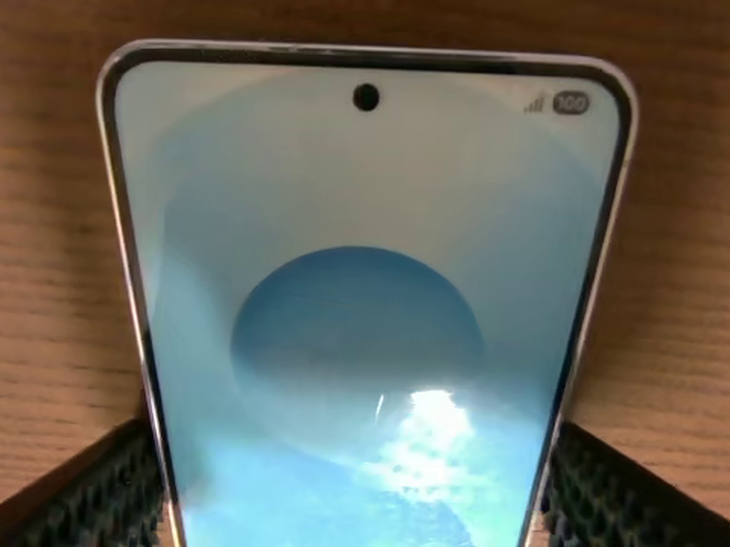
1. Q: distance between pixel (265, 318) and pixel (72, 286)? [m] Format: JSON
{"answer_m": 0.035}
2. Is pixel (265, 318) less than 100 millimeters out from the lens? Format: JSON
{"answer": true}
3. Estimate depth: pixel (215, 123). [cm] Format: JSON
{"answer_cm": 6.6}
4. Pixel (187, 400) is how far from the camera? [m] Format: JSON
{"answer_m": 0.084}
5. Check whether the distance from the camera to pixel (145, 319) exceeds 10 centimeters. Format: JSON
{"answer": false}
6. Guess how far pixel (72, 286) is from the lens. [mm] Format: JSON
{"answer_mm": 82}
